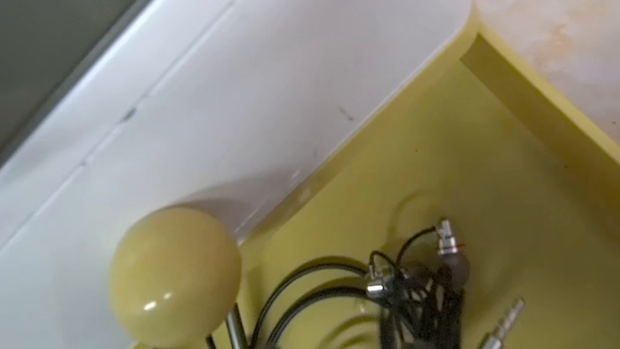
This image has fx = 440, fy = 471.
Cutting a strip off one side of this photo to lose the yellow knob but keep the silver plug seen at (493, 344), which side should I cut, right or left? left
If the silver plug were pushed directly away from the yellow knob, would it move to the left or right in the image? right
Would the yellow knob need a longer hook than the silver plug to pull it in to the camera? no
